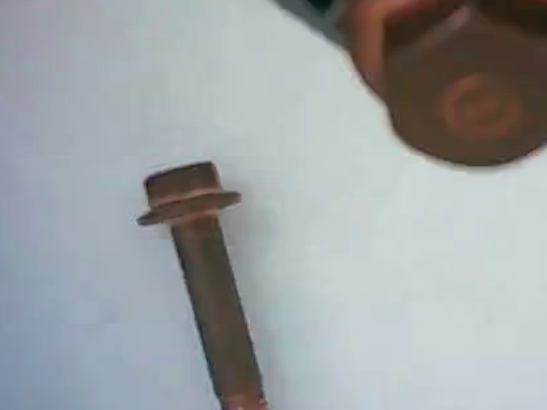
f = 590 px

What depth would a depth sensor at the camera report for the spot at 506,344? approximately 10.4 inches
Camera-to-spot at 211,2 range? approximately 10.1 inches
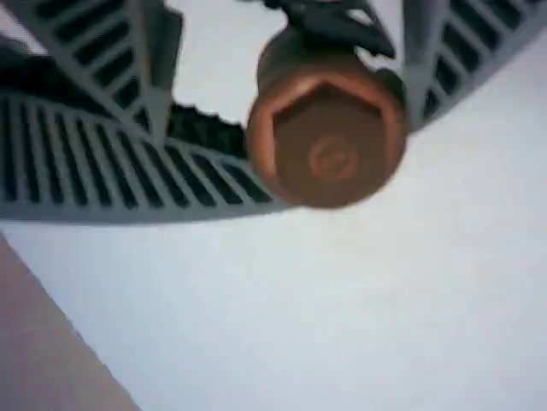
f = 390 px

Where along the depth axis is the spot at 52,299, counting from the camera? approximately 8.5 inches
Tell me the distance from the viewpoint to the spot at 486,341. approximately 12.7 inches
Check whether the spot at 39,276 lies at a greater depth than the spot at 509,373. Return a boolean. false
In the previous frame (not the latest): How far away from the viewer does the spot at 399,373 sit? approximately 10.8 inches
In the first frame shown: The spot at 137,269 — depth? approximately 11.1 inches
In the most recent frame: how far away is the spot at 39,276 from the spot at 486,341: approximately 13.2 inches
